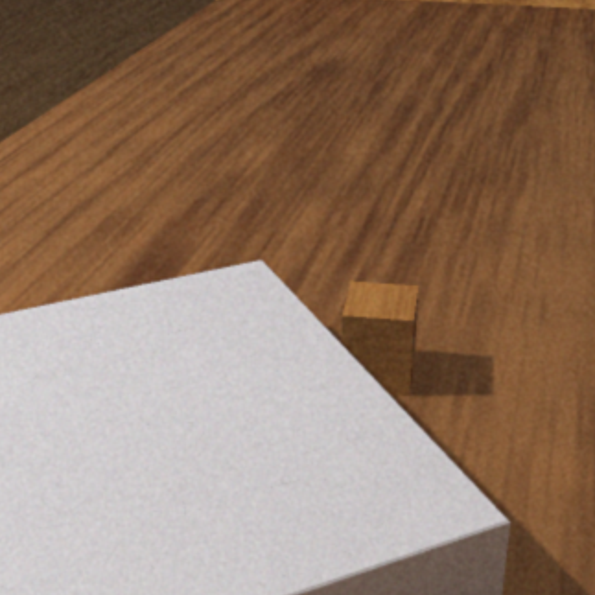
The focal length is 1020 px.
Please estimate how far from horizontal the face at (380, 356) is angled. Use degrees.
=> 90
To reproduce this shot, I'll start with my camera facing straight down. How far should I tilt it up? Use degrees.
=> 61
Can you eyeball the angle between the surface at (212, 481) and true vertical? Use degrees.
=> 90
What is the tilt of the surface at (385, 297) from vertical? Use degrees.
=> 90
